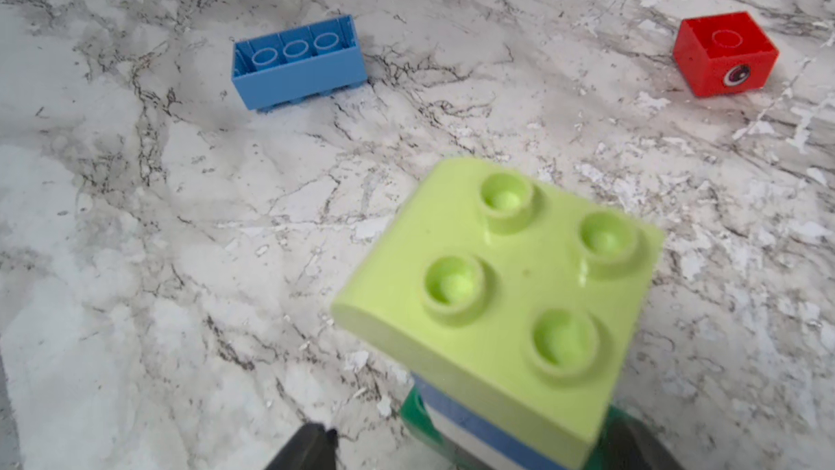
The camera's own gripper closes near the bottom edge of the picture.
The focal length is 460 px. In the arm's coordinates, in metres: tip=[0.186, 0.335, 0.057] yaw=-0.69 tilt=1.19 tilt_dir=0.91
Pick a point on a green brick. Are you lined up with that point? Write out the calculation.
Green brick: pixel (502, 282)
Going straight down, the gripper lands at: (460, 452)
Gap right in the picture ≈ 0.009 m
Gap up in the picture ≈ 0.009 m
Picture right, in the arm's axes = (cos(yaw), sin(yaw)) = (cos(-0.69), sin(-0.69)) = (0.771, -0.637)
Picture up, in the arm's axes = (-sin(yaw), cos(yaw)) = (0.637, 0.771)
Move = gap right × picture right + gap up × picture up = 0.009 × (0.771, -0.637) + 0.009 × (0.637, 0.771) = (0.013, 0.001) m
Target = tip + move = (0.186, 0.335) + (0.013, 0.001) = (0.199, 0.336) m
Length of the move = √(0.013² + 0.001²) = 0.013 m
Lined up (within 0.02 m)? 0.013 < 0.02, so yes
